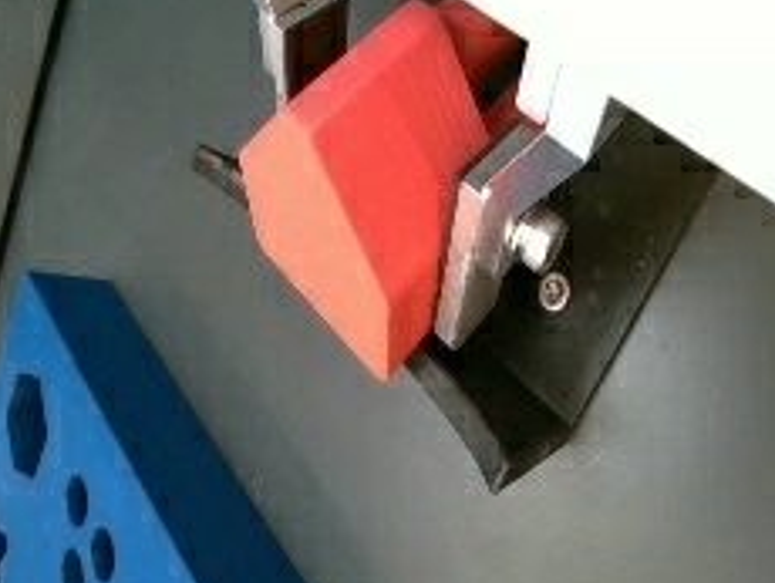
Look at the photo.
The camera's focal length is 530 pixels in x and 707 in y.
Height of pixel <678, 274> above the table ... 0cm.
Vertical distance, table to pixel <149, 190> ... 0cm.
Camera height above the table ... 19cm.
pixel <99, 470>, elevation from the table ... 5cm.
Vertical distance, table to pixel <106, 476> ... 5cm.
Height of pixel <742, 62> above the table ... 11cm.
